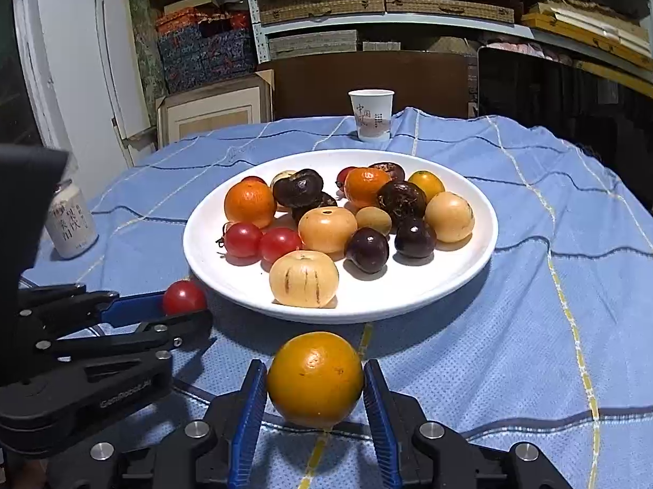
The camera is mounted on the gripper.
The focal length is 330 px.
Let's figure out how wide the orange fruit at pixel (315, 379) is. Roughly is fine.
3 cm
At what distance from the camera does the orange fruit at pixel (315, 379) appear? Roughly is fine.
11 cm
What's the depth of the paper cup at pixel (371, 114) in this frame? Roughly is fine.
46 cm
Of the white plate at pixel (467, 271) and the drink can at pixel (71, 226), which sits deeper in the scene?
the drink can
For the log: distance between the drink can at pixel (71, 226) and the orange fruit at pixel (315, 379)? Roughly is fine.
38 cm
